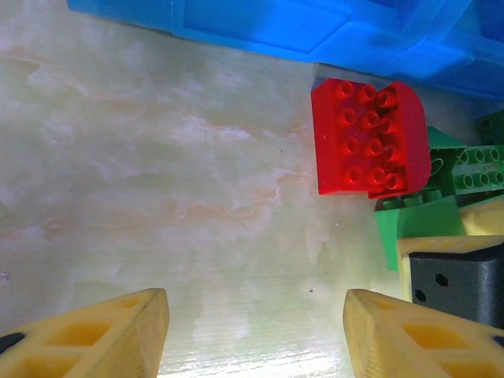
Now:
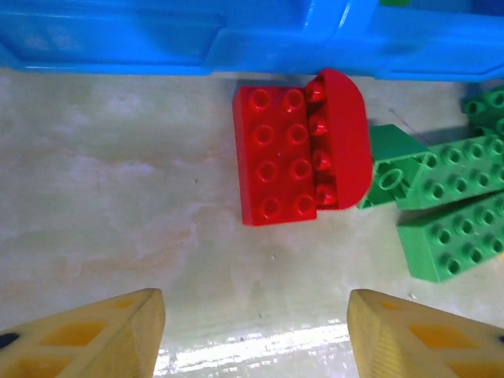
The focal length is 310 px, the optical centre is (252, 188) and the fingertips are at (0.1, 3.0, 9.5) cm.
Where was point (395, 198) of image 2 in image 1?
[434, 184]
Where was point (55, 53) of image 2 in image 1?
[209, 23]
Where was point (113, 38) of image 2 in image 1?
[263, 17]
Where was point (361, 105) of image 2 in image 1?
[421, 107]
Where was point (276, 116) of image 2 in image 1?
[357, 103]
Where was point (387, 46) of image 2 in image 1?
[451, 55]
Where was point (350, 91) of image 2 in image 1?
[413, 97]
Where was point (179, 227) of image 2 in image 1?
[267, 187]
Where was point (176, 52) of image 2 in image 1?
[299, 37]
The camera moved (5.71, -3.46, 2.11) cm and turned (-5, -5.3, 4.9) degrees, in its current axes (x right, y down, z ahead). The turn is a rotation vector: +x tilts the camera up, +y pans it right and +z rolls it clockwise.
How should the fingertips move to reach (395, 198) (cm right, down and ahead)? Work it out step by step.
In image 1: (434, 184)
Lens distortion: small
With the camera's turn undone = (434, 184) rotated by (5, 5.3, -4.9) degrees = (474, 138)
Parallax in x = 474 - 395 = 79 px
Pixels from centre = 474 - 252 = 222 px
Depth = (focal length * move right - pixels from centre * move ahead) / parallax = (310 * 5.71 - 222 * 2.11) / 79 = (1770.1 - 468.42) / 79 = 1301.68 / 79 = 16.5 cm
Right of the camera = (x - centre x) * depth / focal length = (395 - 252) * 16.5 / 310 = 7.6 cm
Down from the camera = (y - centre y) * depth / focal length = (198 - 188) * 16.5 / 310 = 0.5 cm
Offset = (right, down, depth) - fingertips = (7.6, 0.5, 16.5) - (0.1, 3.0, 9.5) = (7.5, -2.5, 7.0) cm
Would closing now pinch that exact spot? no
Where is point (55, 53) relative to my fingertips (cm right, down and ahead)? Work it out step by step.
In image 1: (209, 23)
Lens distortion: small
With the camera's turn undone = (209, 23) rotated by (5, 5.3, -4.9) degrees = (221, -8)
Parallax in x = 221 - 55 = 166 px
Pixels from centre = 221 - 252 = -31 px
Depth = (focal length * move right - pixels from centre * move ahead) / parallax = (310 * 5.71 - (-31) * 2.11) / 166 = (1770.1 - (-65.41)) / 166 = 1835.51 / 166 = 11.1 cm
Right of the camera = (x - centre x) * depth / focal length = (55 - 252) * 11.1 / 310 = -7.1 cm
Down from the camera = (y - centre y) * depth / focal length = (53 - 188) * 11.1 / 310 = -4.8 cm
Offset = (right, down, depth) - fingertips = (-7.1, -4.8, 11.1) - (0.1, 3.0, 9.5) = (-7.2, -7.8, 1.6) cm
Would closing now pinch that exact spot? no
